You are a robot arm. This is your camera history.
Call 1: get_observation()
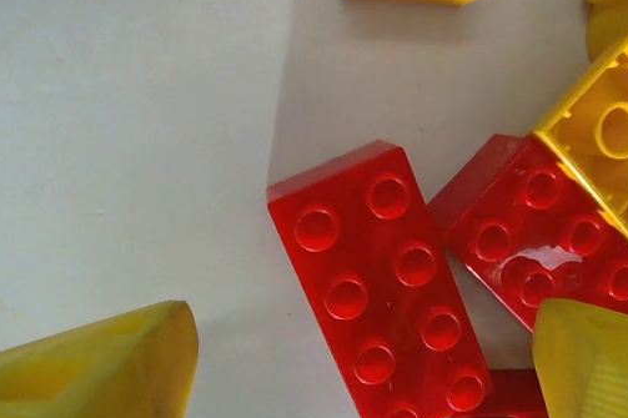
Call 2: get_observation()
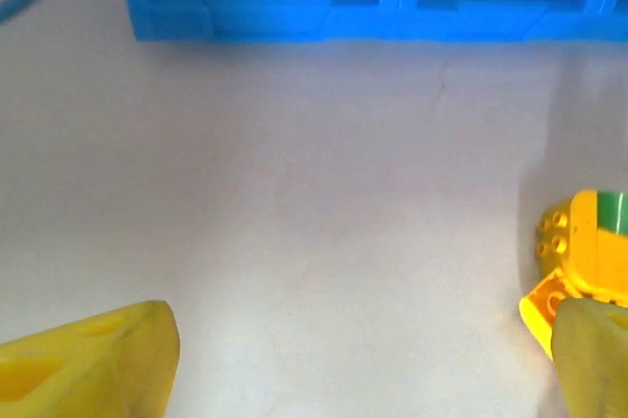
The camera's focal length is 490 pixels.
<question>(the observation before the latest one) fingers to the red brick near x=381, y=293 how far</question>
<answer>Estimated at 0.011 metres.</answer>
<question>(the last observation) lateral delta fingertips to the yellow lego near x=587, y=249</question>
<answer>Around 0.136 metres to the right.</answer>
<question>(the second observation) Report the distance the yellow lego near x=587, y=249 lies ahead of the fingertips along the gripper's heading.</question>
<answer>About 0.168 metres.</answer>
